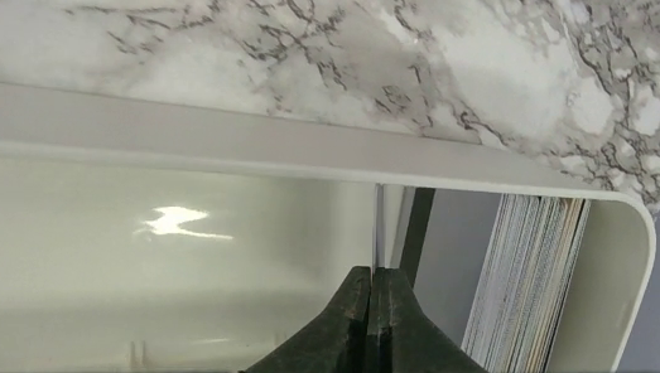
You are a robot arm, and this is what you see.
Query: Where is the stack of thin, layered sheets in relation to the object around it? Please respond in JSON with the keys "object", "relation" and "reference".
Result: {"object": "stack of thin sheets", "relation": "in", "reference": "pale container"}
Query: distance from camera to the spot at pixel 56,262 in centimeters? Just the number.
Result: 19.3
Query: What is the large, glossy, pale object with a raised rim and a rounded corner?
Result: It is an open container, such as a tray or bin.
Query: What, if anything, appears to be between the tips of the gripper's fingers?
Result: A thin, flat, pale item
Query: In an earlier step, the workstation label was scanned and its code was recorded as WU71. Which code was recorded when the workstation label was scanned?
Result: The recorded workstation code was WU71.
